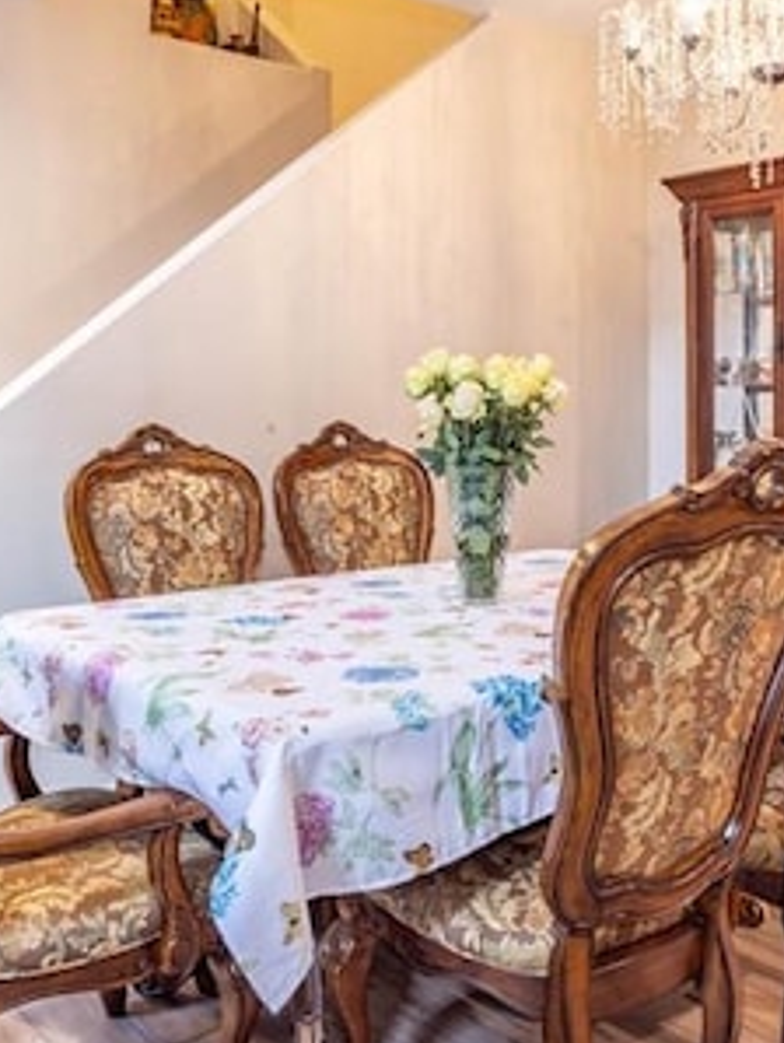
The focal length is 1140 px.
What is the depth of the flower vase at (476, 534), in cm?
244.9
